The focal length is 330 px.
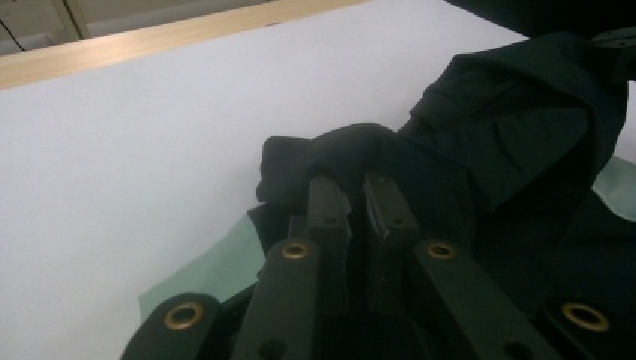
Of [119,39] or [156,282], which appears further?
[119,39]

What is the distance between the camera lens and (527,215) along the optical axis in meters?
0.208

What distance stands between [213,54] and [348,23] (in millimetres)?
176

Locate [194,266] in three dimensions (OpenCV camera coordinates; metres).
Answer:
(-0.067, 0.046, 0.174)

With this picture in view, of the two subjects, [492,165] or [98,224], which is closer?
[492,165]

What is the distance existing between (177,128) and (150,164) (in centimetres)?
3.8

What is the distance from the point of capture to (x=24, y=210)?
185mm

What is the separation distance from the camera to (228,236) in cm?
18.8

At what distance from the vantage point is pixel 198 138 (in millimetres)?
238

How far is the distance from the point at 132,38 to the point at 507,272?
42.1 cm

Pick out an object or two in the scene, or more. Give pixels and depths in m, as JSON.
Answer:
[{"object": "black garment", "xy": [341, 155], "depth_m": 0.114}]

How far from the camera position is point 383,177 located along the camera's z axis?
0.102m

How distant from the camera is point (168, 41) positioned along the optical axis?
1.206 feet

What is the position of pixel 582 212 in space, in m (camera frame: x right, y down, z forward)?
(0.171, 0.021, 0.208)

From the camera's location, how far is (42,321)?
0.489 ft

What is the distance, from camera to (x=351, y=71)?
32.3 cm

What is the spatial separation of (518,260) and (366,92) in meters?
0.186
